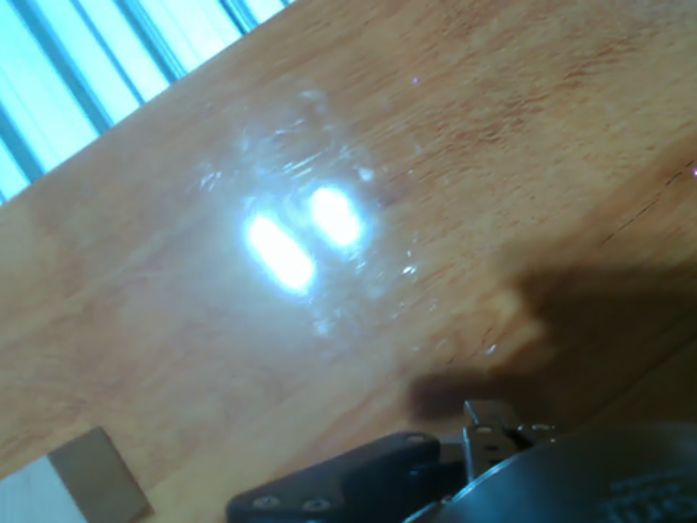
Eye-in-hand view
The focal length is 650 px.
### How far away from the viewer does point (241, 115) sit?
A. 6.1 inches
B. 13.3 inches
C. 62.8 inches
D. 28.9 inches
B.

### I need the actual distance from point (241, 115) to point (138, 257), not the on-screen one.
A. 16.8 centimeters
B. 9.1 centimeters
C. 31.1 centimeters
B.

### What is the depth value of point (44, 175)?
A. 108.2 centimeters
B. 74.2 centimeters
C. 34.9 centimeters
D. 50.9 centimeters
C.

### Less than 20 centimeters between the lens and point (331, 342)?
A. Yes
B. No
B.

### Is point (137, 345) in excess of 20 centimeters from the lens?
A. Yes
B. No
A.

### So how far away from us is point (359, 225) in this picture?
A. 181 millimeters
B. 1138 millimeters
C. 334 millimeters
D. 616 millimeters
C.

